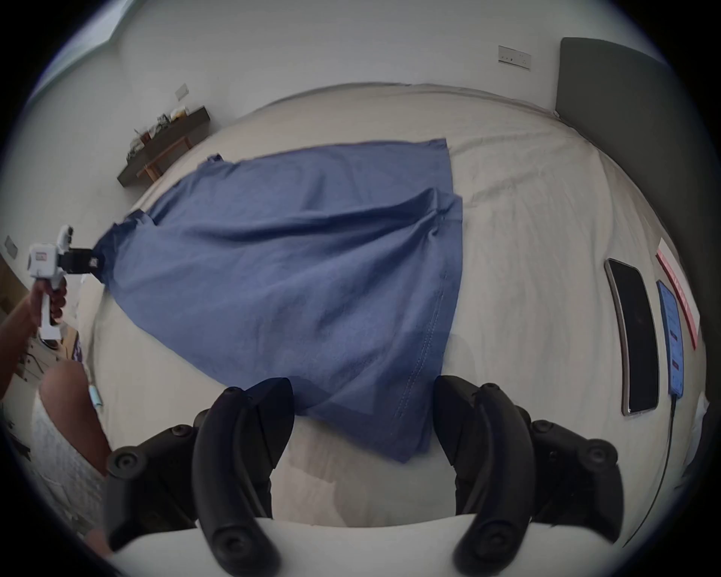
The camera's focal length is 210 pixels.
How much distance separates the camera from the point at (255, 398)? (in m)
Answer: 0.076 m
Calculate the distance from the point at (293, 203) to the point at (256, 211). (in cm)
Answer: 4.8 cm
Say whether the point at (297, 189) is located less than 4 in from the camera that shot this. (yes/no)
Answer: no
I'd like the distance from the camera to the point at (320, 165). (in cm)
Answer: 25.3 cm
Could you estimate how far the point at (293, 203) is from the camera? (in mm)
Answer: 214 mm
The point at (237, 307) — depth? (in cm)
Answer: 14.4 cm
